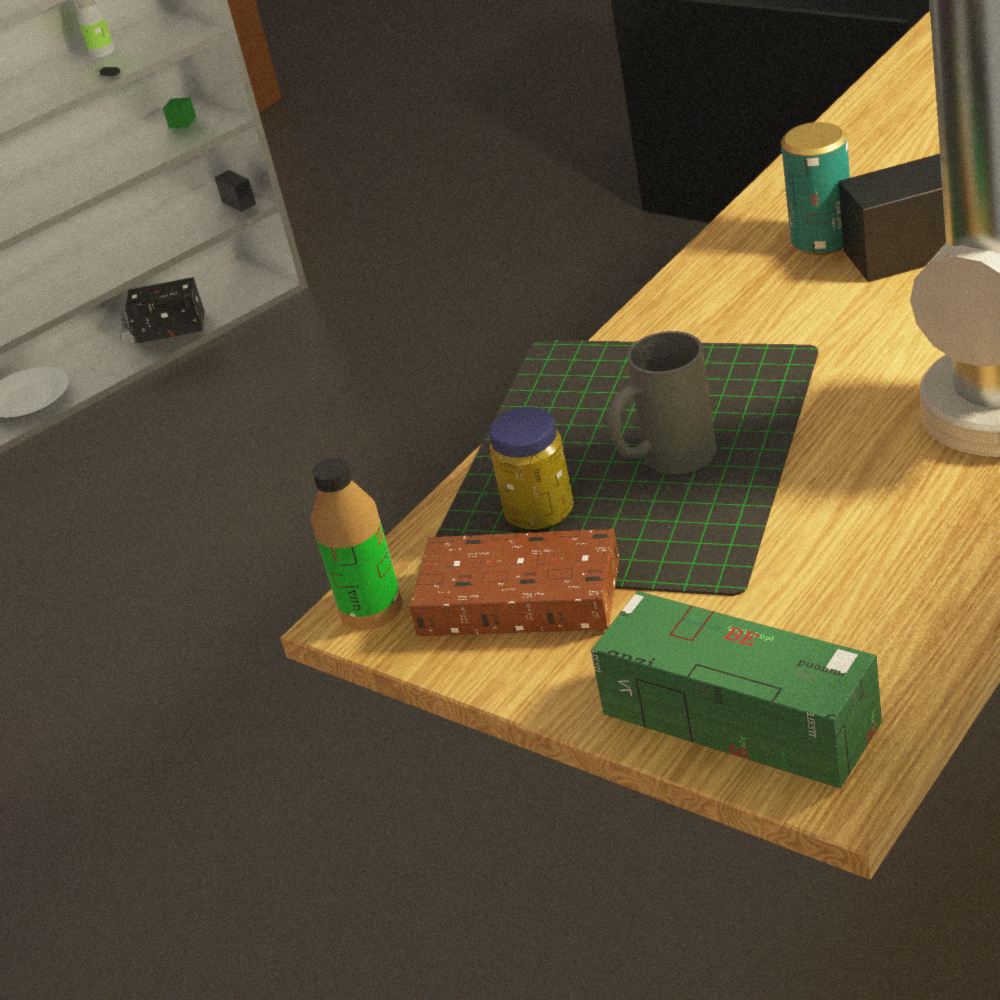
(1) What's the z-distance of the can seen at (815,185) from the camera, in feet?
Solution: 6.2 ft, roughly.
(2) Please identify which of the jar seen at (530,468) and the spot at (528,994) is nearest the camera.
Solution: The jar seen at (530,468) is in front.
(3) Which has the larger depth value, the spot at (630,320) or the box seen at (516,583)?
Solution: The farther one is the spot at (630,320).
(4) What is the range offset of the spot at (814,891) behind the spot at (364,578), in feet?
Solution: Depth difference is 1.9 ft.
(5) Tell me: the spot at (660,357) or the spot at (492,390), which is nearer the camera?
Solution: Closer: the spot at (660,357)
